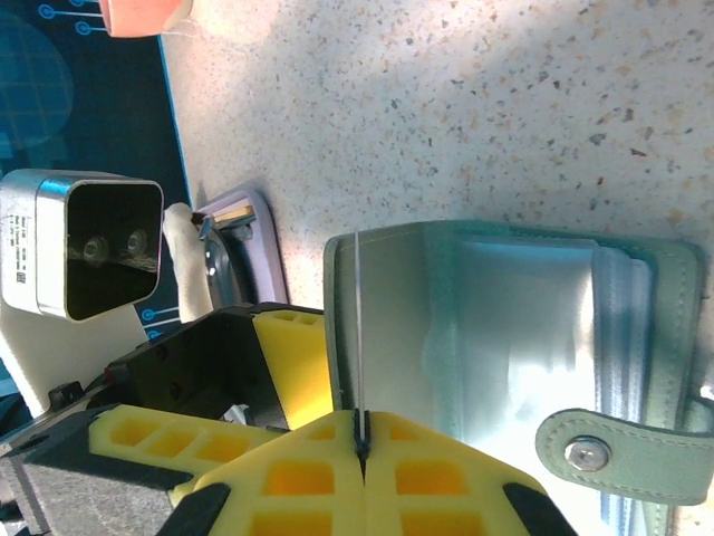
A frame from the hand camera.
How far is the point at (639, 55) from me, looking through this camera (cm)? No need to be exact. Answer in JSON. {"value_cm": 11}
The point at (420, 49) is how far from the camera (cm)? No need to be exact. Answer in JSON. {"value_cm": 18}
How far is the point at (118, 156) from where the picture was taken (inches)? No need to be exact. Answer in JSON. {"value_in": 26}
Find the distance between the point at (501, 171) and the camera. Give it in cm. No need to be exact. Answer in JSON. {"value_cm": 15}
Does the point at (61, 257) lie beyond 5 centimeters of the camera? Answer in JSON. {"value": true}
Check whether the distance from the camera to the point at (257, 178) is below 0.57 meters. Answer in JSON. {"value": true}
